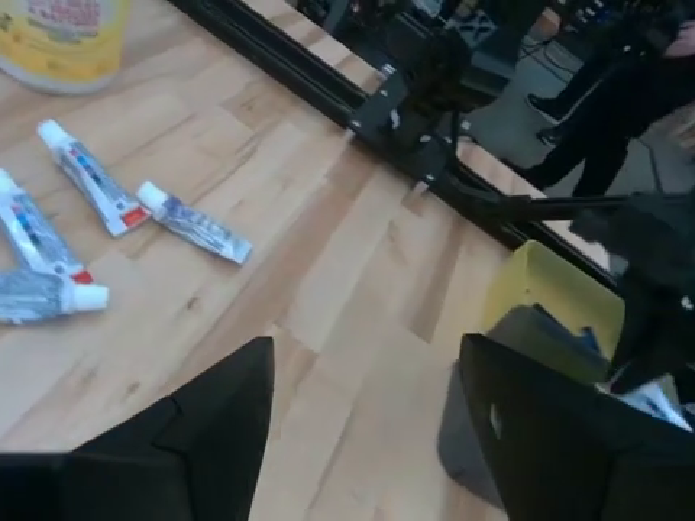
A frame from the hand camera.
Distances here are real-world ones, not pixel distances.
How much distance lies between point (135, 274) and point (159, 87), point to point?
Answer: 22.8 cm
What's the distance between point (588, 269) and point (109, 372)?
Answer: 57.9 cm
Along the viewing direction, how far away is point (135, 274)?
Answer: 33.9 cm
